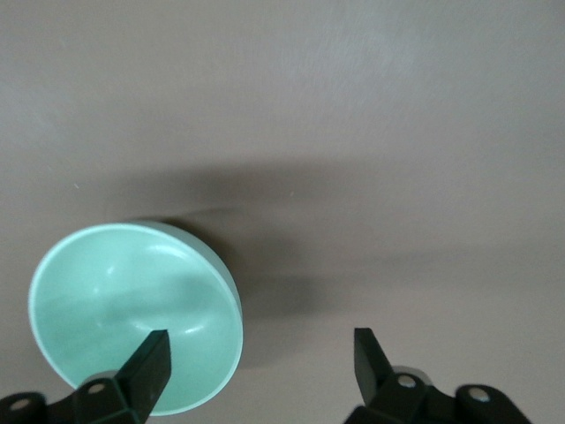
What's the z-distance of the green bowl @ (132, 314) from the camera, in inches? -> 10.2 inches
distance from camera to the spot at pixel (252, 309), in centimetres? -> 26.1 centimetres
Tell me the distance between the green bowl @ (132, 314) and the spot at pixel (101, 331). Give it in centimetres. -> 2.4 centimetres
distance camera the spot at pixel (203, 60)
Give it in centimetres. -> 21.1 centimetres
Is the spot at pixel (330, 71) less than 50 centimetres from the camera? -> Yes
